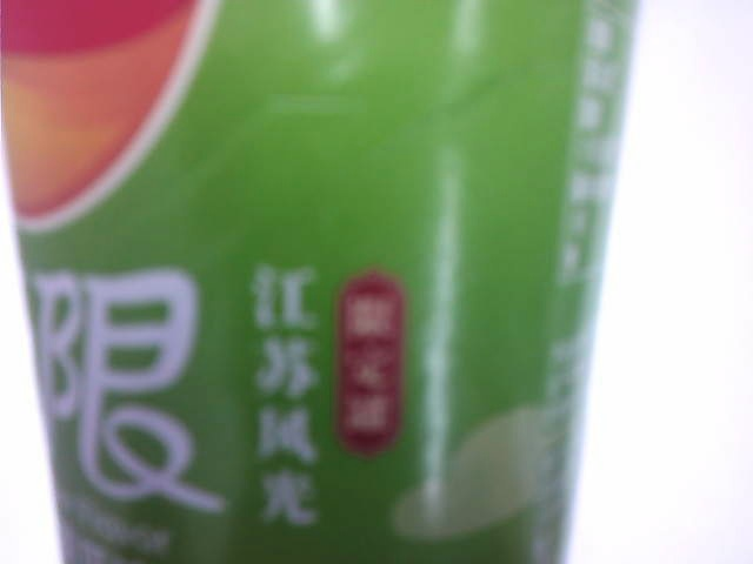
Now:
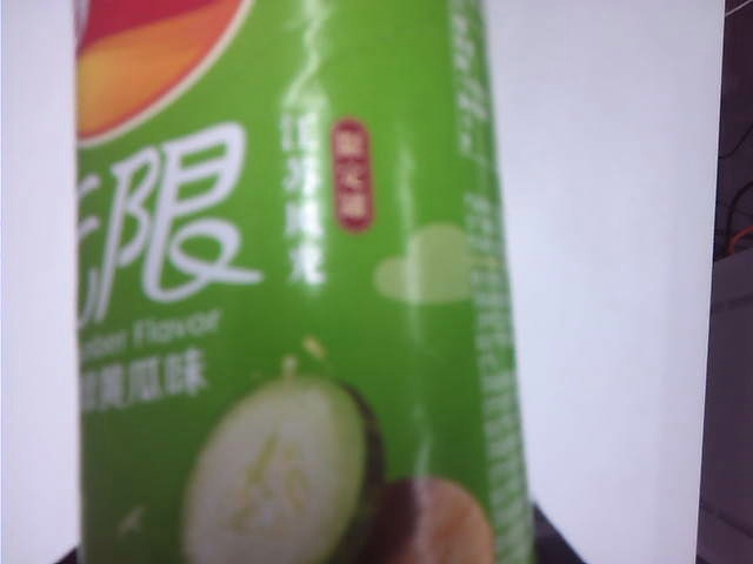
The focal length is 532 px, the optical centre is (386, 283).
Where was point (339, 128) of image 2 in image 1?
moved
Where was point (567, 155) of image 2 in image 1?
out of view
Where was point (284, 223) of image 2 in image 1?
moved
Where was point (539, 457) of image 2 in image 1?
out of view
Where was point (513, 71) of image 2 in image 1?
out of view
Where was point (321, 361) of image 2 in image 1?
out of view
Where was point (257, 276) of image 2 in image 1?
moved
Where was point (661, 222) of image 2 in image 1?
out of view
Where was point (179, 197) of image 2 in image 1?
moved
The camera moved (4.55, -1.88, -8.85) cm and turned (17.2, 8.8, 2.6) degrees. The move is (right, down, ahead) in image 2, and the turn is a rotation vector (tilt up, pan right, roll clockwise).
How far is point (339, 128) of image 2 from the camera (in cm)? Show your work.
Same point in image 1: it moved, so can't triangulate
Depth ≈ 6.9 cm
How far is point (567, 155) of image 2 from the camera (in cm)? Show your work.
Same point in image 1: out of view, so can't triangulate
Depth ≈ 31.4 cm
